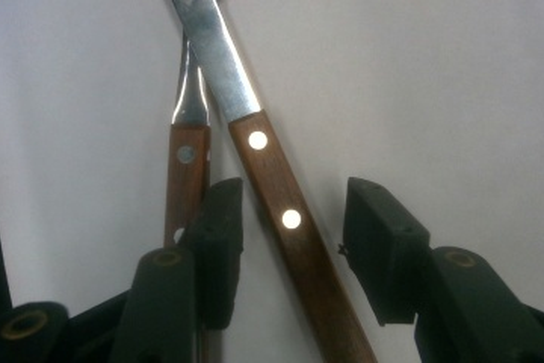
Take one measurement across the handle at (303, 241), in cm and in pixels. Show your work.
True size ≈ 1.4 cm
Edge pixels: (281, 251), (320, 234)
Size in pixels = sqrt((320 - 281)^2 + (251 - 234)^2) = 43 px
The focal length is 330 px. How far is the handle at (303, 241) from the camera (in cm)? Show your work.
Distance from the camera = focal length * true size / size in pixels = 330 * 1.4 / 43 = 10.7 cm
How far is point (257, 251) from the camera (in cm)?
11.7
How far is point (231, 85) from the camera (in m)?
0.114
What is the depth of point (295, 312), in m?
0.116
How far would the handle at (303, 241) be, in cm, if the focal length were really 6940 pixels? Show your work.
Distance from the camera = focal length * true size / size in pixels = 6940 * 1.4 / 43 = 226.0 cm
